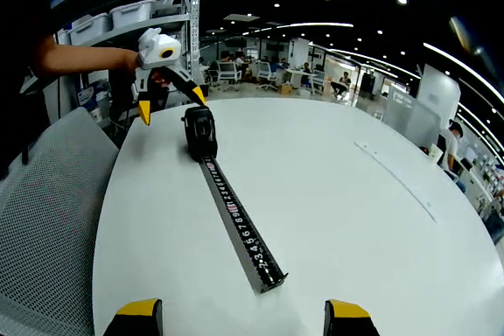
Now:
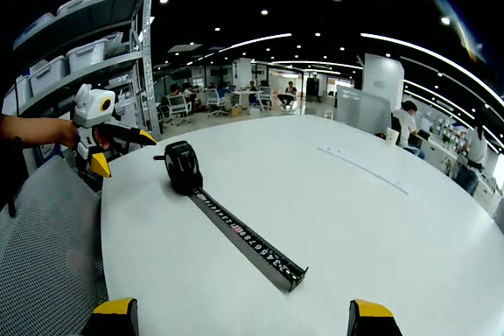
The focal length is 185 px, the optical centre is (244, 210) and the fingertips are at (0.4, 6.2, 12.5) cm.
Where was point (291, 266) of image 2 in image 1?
[272, 266]
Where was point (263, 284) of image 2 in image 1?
[239, 277]
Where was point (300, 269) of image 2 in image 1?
[280, 272]
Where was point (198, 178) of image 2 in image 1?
[212, 146]
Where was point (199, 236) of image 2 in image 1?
[194, 207]
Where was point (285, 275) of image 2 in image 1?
[262, 273]
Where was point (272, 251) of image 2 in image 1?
[259, 242]
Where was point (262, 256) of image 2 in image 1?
[245, 245]
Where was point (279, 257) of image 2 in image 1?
[263, 251]
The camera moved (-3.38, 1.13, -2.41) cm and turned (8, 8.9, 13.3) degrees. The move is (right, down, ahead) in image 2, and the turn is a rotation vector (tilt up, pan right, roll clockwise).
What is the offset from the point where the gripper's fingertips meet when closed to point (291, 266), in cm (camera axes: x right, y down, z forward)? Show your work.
In image 1: (272, 266)
Lens distortion: small
Without the rotation = (272, 266) rotated by (-8, -8.9, -13.3) degrees = (260, 289)
Parallax in x = 260 - 291 = -31 px
Pixels from centre = 260 - 244 = 16 px
Depth = (focal length * move right - pixels from centre * move ahead) / parallax = (185 * (-3.38) - 16 * (-2.41)) / (-31) = (-625.3 - (-38.56)) / (-31) = -586.74 / (-31) = 18.9 cm
Right of the camera ≈ 5.0 cm
Down from the camera ≈ 6.1 cm
From the fingertips = (right, down, depth) - fingertips = (5.0, 6.1, 18.9) - (0.4, 6.2, 12.5) = (4.6, -0.1, 6.4) cm
If I closed now, would that point be between the fingertips? no
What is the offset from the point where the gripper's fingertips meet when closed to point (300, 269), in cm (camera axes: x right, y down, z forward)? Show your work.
In image 1: (280, 272)
Lens distortion: small
Without the rotation = (280, 272) rotated by (-8, -8.9, -13.3) degrees = (269, 293)
Parallax in x = 269 - 300 = -31 px
Pixels from centre = 269 - 244 = 25 px
Depth = (focal length * move right - pixels from centre * move ahead) / parallax = (185 * (-3.38) - 25 * (-2.41)) / (-31) = (-625.3 - (-60.25)) / (-31) = -565.05 / (-31) = 18.2 cm
Right of the camera ≈ 5.9 cm
Down from the camera ≈ 6.2 cm
From the fingertips = (right, down, depth) - fingertips = (5.9, 6.2, 18.2) - (0.4, 6.2, 12.5) = (5.5, 0.0, 5.7) cm
If I closed now, would that point be between the fingertips? no
